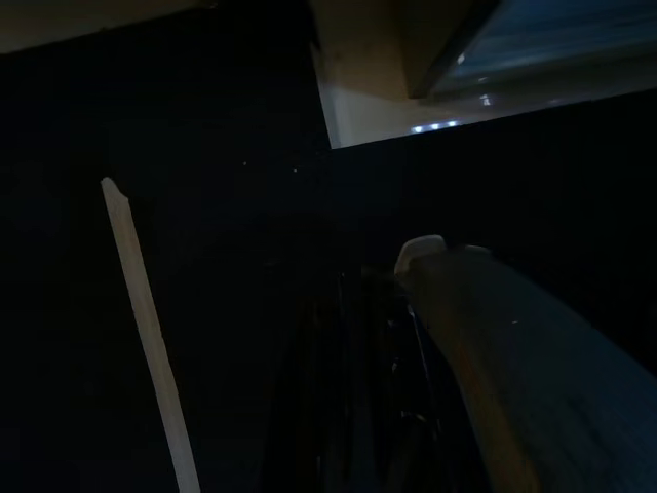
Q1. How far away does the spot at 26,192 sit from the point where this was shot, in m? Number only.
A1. 0.540

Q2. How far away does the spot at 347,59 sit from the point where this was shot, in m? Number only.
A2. 0.518

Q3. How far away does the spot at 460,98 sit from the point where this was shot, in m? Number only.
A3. 0.521

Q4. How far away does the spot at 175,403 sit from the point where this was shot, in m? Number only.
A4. 0.565

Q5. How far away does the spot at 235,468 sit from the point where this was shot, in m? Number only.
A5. 0.573

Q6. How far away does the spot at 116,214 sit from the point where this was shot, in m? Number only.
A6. 0.541

